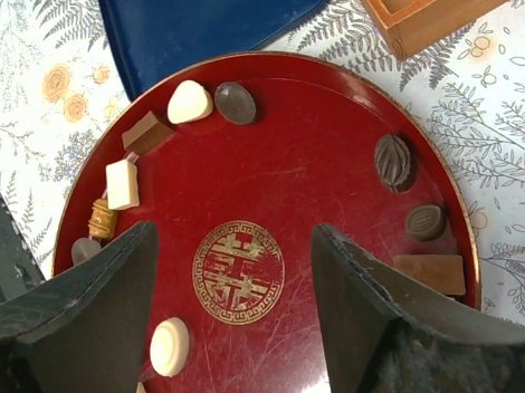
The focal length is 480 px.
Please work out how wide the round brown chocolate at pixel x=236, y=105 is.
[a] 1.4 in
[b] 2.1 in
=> [a] 1.4 in
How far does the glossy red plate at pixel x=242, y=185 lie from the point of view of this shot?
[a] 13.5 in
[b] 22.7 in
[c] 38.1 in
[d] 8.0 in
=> [a] 13.5 in
